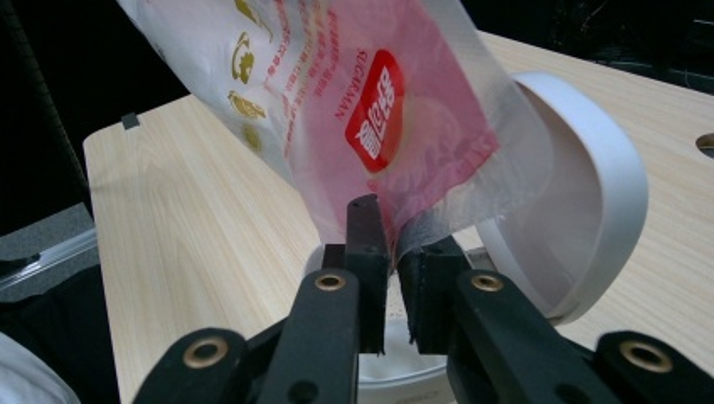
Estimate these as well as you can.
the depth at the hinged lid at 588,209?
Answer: Around 9.5 cm.
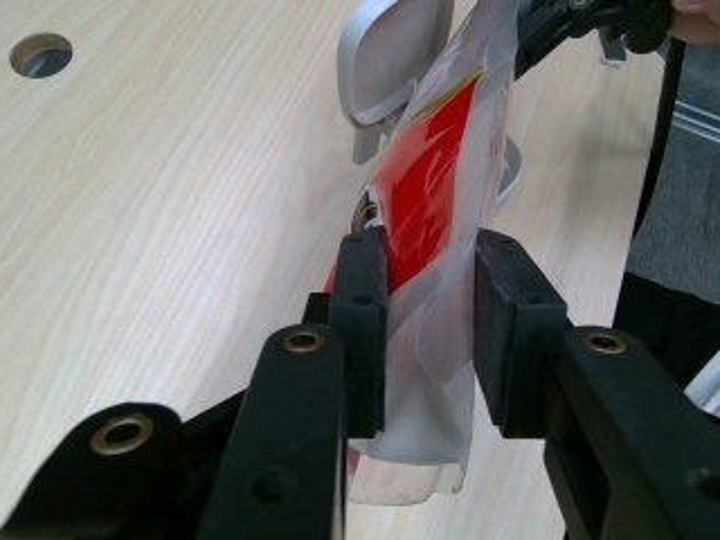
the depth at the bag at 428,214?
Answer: Around 11.3 cm.
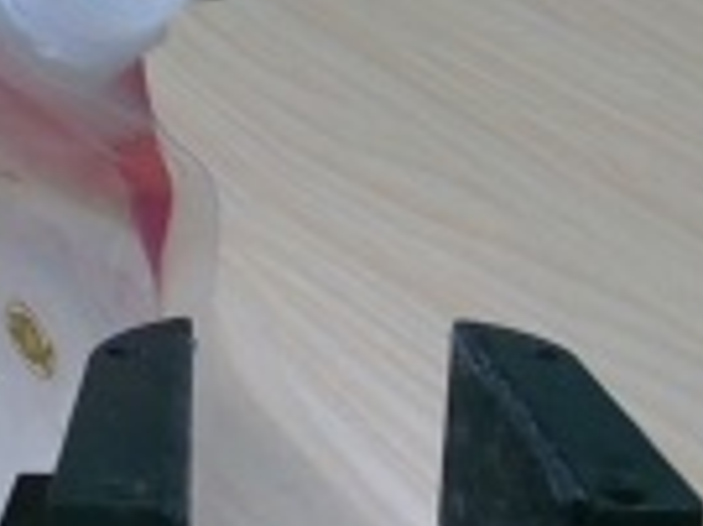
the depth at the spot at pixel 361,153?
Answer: Around 41.8 cm.
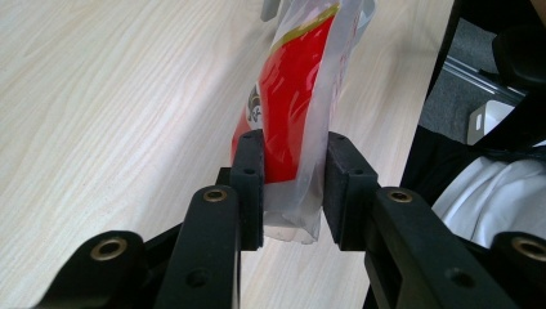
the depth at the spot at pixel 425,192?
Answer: Around 40.6 cm.
